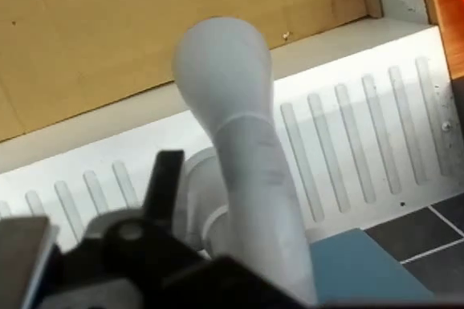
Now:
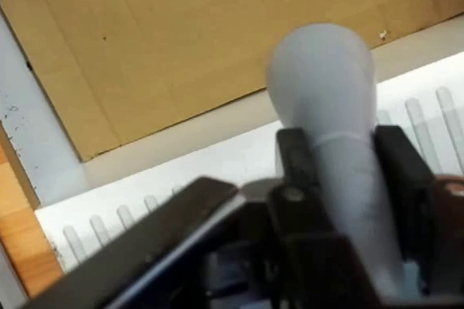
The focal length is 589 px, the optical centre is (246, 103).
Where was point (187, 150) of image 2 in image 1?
[99, 136]
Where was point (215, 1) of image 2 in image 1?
out of view
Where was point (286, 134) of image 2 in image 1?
moved
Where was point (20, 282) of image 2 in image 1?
out of view
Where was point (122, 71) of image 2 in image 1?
[30, 58]
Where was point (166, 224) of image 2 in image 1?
on the gripper
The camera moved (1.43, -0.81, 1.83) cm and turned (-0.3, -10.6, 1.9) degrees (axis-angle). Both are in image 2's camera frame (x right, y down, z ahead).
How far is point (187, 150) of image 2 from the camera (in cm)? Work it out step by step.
Same point in image 1: (99, 136)
Lens distortion: small
With the camera's turn undone = (99, 136) rotated by (0.3, 10.6, -1.9) degrees = (212, 135)
Disparity in x = 212 - 187 = 25 px
Pixels from centre = 212 - 246 = -34 px
Depth = (focal length * move right - pixels from centre * move ahead) / disparity = (589 * 1.43 - (-34) * 1.83) / 25 = (842.27 - (-62.22)) / 25 = 904.49 / 25 = 36.2 cm
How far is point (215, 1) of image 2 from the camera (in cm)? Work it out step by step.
Same point in image 1: out of view, so can't triangulate
Depth ≈ 42.1 cm
